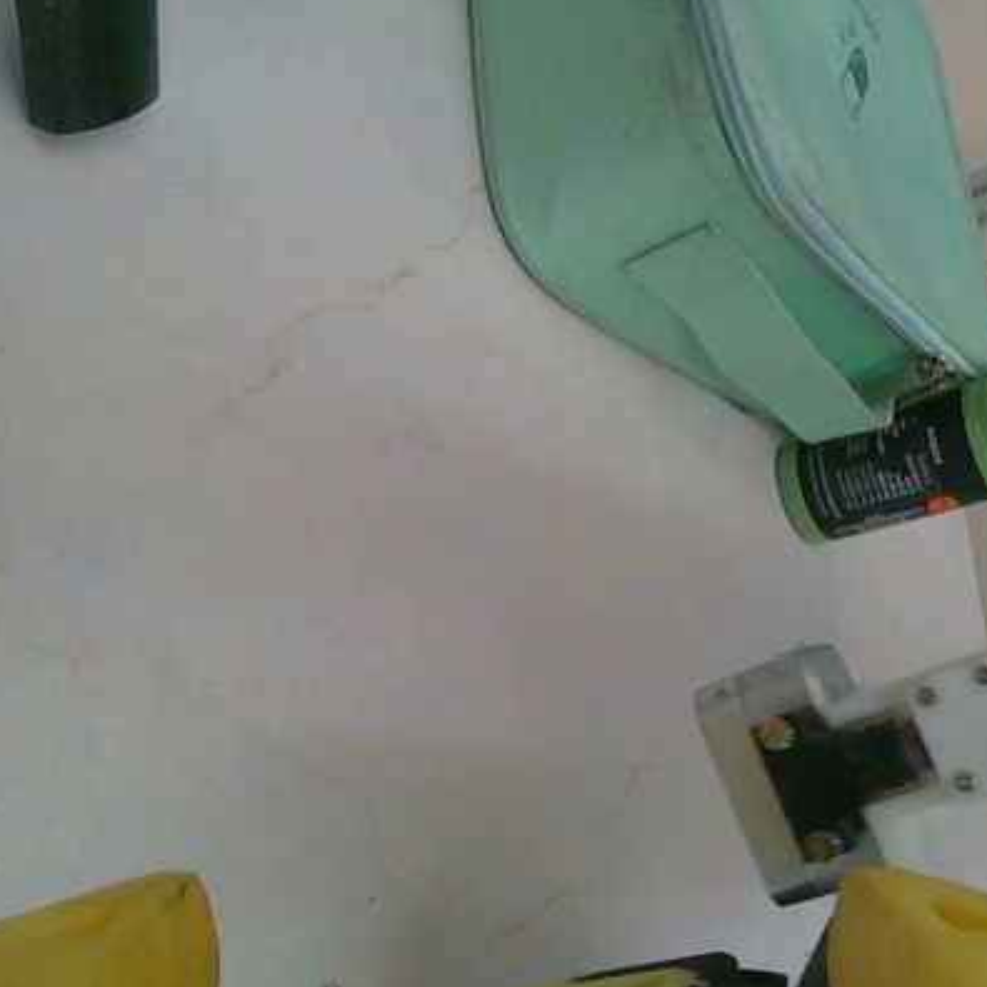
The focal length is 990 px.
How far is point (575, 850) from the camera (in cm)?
27.9
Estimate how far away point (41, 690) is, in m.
0.177
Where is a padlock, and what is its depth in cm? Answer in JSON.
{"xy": [86, 46], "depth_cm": 19.3}
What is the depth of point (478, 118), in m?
0.330
